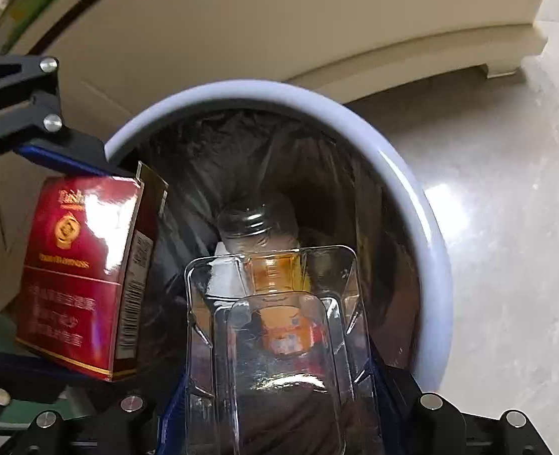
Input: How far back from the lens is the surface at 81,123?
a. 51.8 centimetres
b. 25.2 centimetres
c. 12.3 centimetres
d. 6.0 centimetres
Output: b. 25.2 centimetres
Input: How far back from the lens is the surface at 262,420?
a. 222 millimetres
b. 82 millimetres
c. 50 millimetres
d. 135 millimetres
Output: b. 82 millimetres
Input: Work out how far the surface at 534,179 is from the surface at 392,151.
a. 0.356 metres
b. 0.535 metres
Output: a. 0.356 metres
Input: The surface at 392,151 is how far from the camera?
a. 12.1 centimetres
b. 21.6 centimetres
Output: a. 12.1 centimetres
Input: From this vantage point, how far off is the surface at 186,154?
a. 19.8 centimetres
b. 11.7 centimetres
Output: a. 19.8 centimetres
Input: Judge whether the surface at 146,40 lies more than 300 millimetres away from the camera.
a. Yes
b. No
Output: b. No
